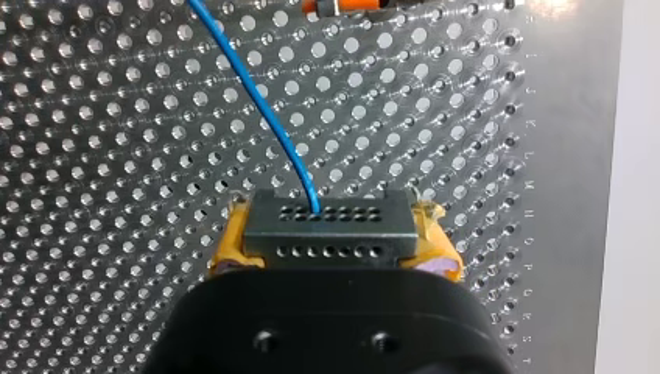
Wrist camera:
The z-distance from the camera to pixel (430, 95) is twenty-nine centimetres.
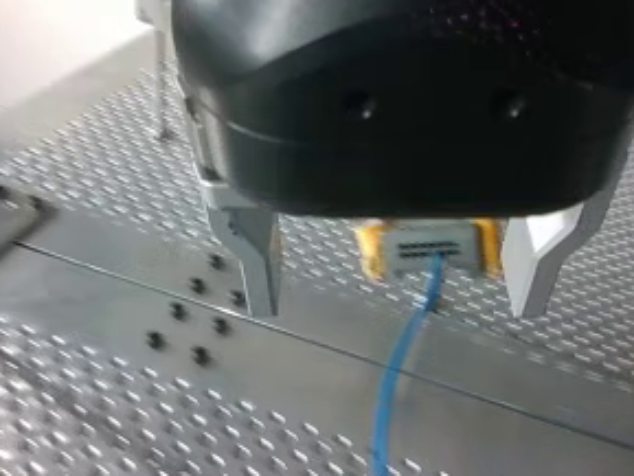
The z-distance from the camera to the held connector near (433, 248) is thirty-two centimetres.
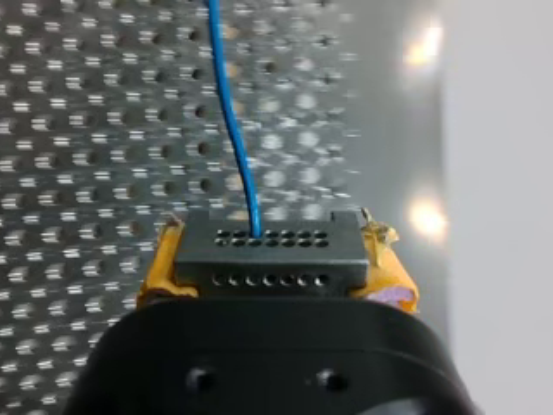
The z-distance from the camera to pixel (415, 194) is twenty-eight centimetres.
